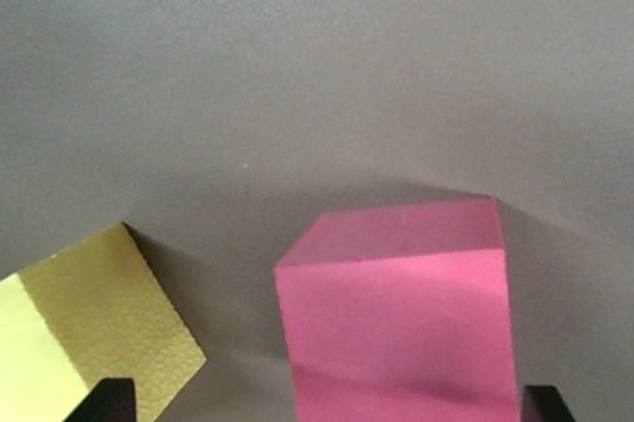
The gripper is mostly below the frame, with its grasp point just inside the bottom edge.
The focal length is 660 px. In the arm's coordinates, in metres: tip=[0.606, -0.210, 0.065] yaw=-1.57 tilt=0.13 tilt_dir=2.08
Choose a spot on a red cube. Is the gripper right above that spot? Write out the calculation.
Red cube: pixel (400, 331)
Going straight down, the gripper lands at: (337, 396)
Error right in the picture: about 0.017 m
Error up in the picture: about 0.019 m
Picture right, in the arm's axes = (cos(yaw), sin(yaw)) = (cos(-1.57), sin(-1.57)) = (0.001, -1.000)
Picture up, in the arm's axes = (-sin(yaw), cos(yaw)) = (1.000, 0.001)
Move = error right * picture right + error up * picture up = 0.017 * (0.001, -1.000) + 0.019 * (1.000, 0.001) = (0.019, -0.017) m
Target = tip + move = (0.606, -0.210) + (0.019, -0.017) = (0.625, -0.227) m
Length of the move = sqrt(0.019^2 + (-0.017)^2) = 0.025 m
Lined up (within 0.02 m)? 0.025 >= 0.02, so no
